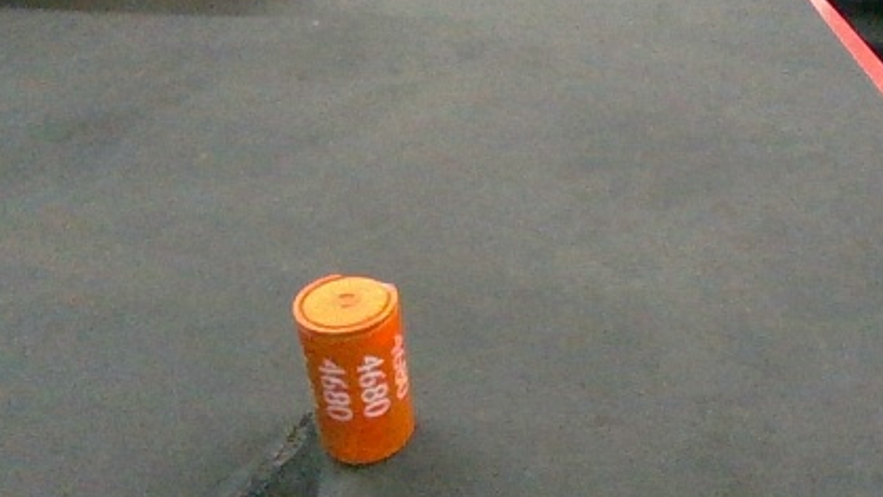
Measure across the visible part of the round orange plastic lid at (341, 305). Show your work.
Physical span: about 4.2 cm
Opposite edges: (296, 305), (391, 305)
Span in pixels = 391 - 296 = 95 px
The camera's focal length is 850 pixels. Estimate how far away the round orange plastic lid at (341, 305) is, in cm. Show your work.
Distance from the camera = focal length * physical span / span in pixels = 850 * 4.2 / 95 = 37.6 cm
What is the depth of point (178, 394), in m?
0.443
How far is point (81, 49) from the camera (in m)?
0.949
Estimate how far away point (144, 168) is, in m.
0.688
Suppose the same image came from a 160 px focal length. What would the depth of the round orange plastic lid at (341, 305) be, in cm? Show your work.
Distance from the camera = focal length * physical span / span in pixels = 160 * 4.2 / 95 = 7.1 cm
